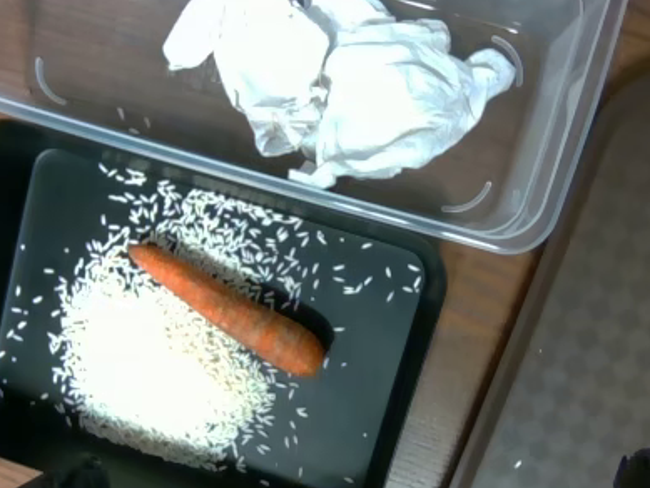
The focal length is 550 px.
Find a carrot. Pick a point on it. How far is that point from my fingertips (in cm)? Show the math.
Where the fingertips would meet: at (354, 481), depth ≈ 9.5 cm
Carrot: at (268, 333), depth ≈ 30.1 cm
Forward = object depth - fingertip depth = 30.1 - 9.5 = 20.6 cm
Right of the fingertips ≈ -5.0 cm
Down from the fingertips ≈ -1.0 cm
Distance = sqrt(forward^2 + right^2 + down^2) = sqrt(20.6^2 + (-5.0)^2 + (-1.0)^2) = 21.2 cm
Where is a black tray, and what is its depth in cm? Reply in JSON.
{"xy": [34, 188], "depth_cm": 33.3}
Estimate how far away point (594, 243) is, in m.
0.30
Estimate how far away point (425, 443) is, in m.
0.33
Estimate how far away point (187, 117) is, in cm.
32.2
